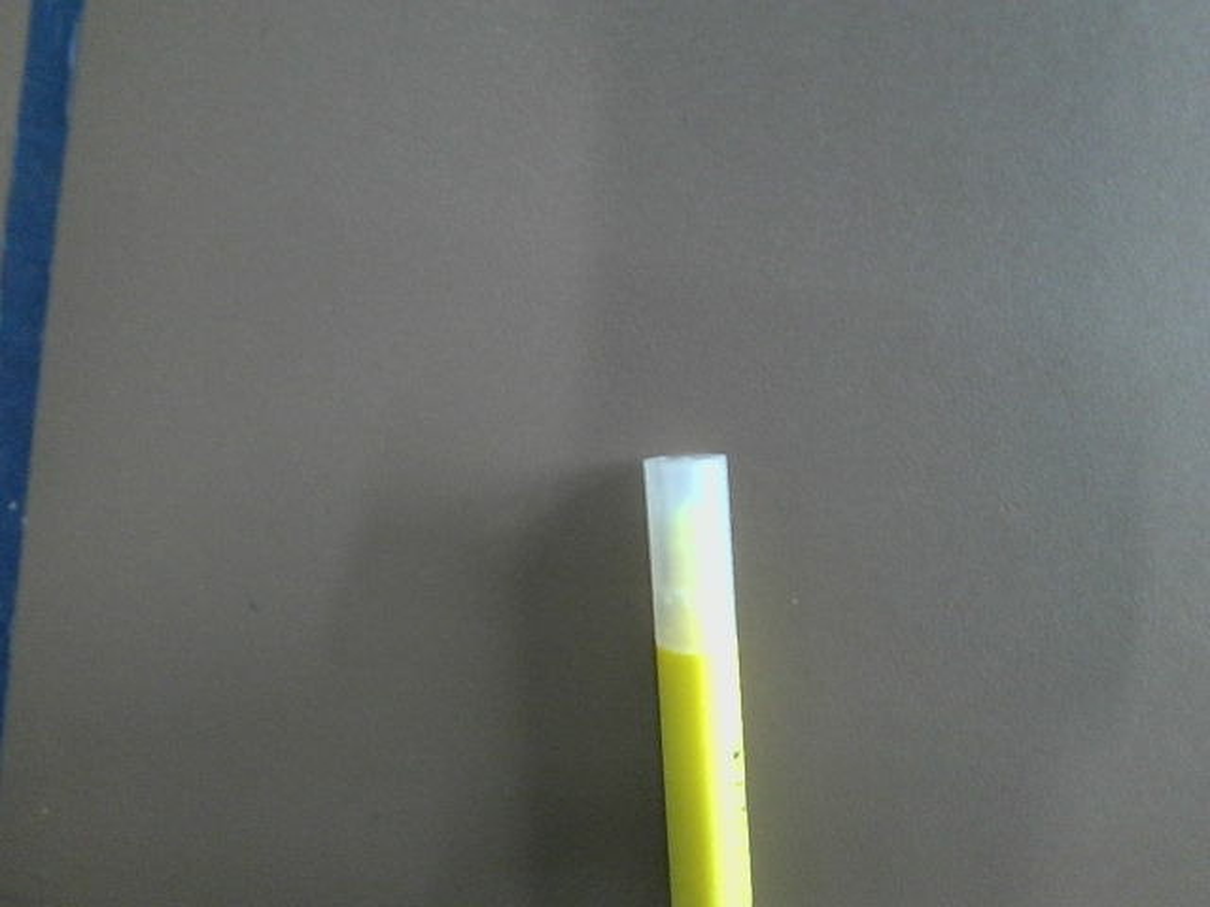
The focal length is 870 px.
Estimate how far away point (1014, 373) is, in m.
0.17
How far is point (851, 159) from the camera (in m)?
0.17
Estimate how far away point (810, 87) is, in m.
0.17
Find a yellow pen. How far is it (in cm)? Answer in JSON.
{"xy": [687, 486], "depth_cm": 16.0}
